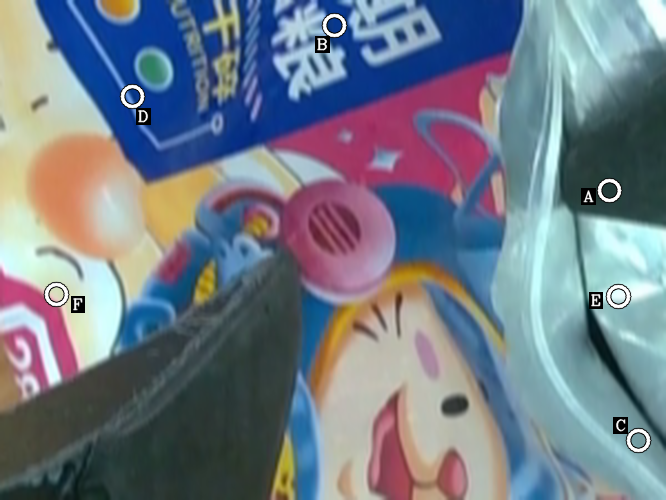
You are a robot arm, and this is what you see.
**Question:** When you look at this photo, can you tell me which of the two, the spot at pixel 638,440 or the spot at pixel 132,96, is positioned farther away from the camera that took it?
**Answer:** The spot at pixel 132,96

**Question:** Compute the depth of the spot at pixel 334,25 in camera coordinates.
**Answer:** 8.6 inches

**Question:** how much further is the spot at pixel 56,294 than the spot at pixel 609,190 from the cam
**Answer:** 6.0 inches

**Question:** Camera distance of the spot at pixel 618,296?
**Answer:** 6.8 inches

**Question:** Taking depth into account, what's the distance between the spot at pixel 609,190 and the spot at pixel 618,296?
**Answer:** 0.9 inches

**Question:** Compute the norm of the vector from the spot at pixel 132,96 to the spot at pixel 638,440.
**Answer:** 6.9 inches

